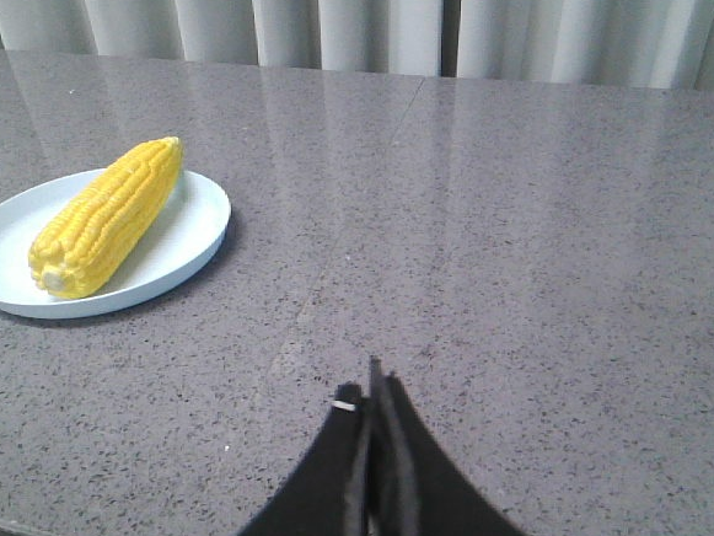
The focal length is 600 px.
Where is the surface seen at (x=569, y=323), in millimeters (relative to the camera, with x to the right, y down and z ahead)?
(129, 34, 367)

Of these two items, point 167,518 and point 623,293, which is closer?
point 167,518

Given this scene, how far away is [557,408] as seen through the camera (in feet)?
1.031

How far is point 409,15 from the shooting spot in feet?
2.370

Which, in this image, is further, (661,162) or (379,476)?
(661,162)

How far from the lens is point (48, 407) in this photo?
0.326m

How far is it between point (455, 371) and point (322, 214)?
195 millimetres

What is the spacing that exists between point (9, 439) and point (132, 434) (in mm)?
62

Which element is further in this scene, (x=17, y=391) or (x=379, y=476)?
(x=17, y=391)

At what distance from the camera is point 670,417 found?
308 mm

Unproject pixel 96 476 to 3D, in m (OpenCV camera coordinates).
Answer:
(-0.123, 0.098, 0.290)

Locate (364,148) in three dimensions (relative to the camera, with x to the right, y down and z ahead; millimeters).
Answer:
(7, -116, 582)

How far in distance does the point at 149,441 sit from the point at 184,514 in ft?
0.158

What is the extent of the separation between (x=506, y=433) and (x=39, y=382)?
254mm

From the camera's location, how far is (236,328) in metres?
0.371

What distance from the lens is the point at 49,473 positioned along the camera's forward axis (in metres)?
0.292

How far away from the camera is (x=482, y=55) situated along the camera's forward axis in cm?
73.2

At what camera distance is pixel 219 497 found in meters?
0.279

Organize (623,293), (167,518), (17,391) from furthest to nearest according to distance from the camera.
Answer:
(623,293) > (17,391) > (167,518)

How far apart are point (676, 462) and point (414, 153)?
14.14 inches

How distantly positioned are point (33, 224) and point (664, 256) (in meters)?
0.464

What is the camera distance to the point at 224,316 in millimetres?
382

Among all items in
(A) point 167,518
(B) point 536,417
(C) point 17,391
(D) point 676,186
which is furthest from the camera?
(D) point 676,186
